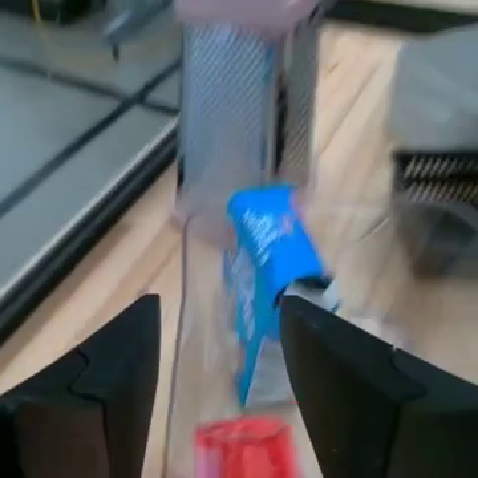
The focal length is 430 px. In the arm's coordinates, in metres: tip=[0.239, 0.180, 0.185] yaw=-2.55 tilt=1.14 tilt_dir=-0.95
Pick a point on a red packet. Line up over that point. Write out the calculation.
Red packet: at (243, 445)
Where the gripper would land: (227, 431)
Error right in the picture ~ 0.006 m
Error up in the picture ~ -0.006 m
Picture right, in the arm's axes = (cos(yaw), sin(yaw)) = (cos(-2.55), sin(-2.55)) = (-0.830, -0.558)
Picture up, in the arm's axes = (-sin(yaw), cos(yaw)) = (0.558, -0.830)
Move = error right * picture right + error up * picture up = 0.006 * (-0.830, -0.558) + (-0.006) * (0.558, -0.830) = (-0.008, 0.002) m
Target = tip + move = (0.239, 0.180) + (-0.008, 0.002) = (0.231, 0.182) m
Distance to move = sqrt((-0.008)**2 + 0.002**2) = 0.008 m
Lined up before the move (within 0.02 m)? 0.008 < 0.02, so yes
